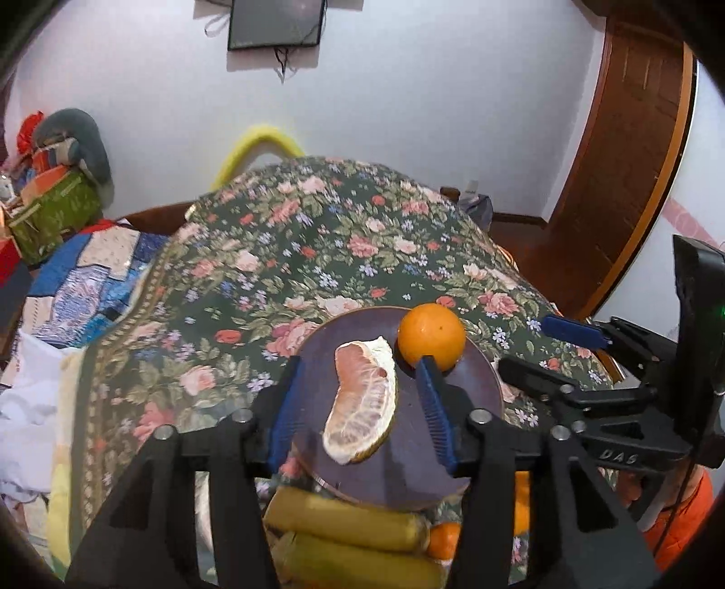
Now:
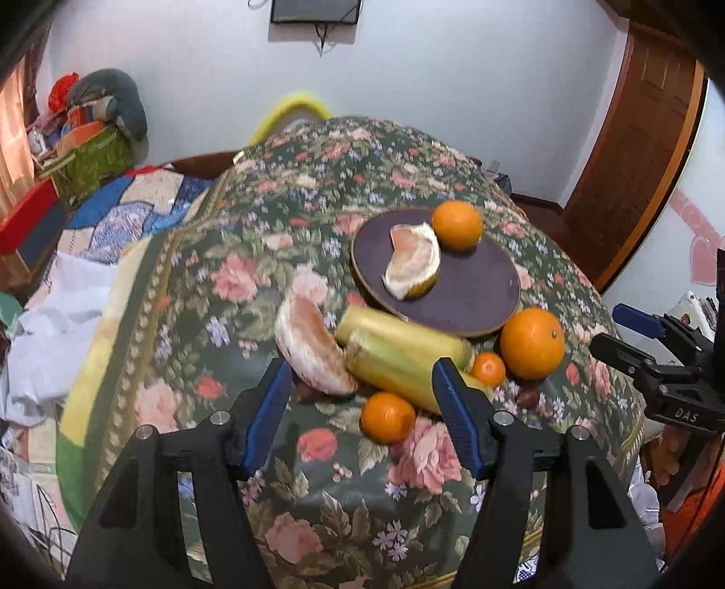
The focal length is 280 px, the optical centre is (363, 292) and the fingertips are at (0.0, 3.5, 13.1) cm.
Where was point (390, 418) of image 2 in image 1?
out of view
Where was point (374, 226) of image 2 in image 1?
[317, 343]
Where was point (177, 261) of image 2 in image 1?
[106, 393]
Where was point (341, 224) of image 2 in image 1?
[277, 339]
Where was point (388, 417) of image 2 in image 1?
out of view
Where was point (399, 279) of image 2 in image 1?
[340, 442]
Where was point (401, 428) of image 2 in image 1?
out of view
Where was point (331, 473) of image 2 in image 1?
out of view
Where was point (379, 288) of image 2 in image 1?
[318, 448]
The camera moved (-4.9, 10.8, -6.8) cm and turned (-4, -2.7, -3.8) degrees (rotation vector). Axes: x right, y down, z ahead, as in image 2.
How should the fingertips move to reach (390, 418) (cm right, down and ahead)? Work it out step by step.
In image 1: out of view, so can't triangulate
Estimated depth ≈ 16.3 cm
Right of the camera ≈ 1.7 cm
Down from the camera ≈ 8.0 cm
From the fingertips = (right, down, depth) − fingertips = (1.7, 8.0, 16.3) − (0.0, 3.5, 13.1) = (1.7, 4.5, 3.2) cm
Between the fingers? no
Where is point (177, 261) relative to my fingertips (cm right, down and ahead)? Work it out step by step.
In image 1: (106, 393)
Lens distortion: too large to triangulate
Estimated depth ≈ 26.1 cm
Right of the camera ≈ -20.8 cm
Down from the camera ≈ -3.5 cm
From the fingertips = (right, down, depth) − fingertips = (-20.8, -3.5, 26.1) − (0.0, 3.5, 13.1) = (-20.8, -7.0, 13.0) cm
Between the fingers? no
